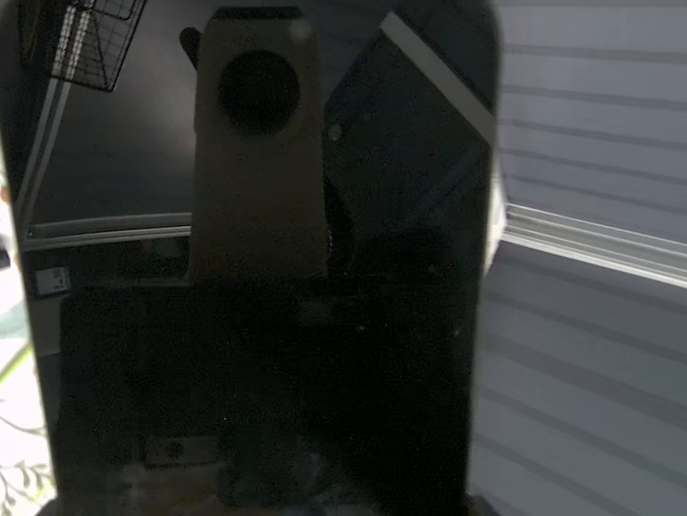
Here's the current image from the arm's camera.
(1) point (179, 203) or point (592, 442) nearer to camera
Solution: point (179, 203)
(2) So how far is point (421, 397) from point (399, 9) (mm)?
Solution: 55 millimetres
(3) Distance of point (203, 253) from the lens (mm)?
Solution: 72 millimetres
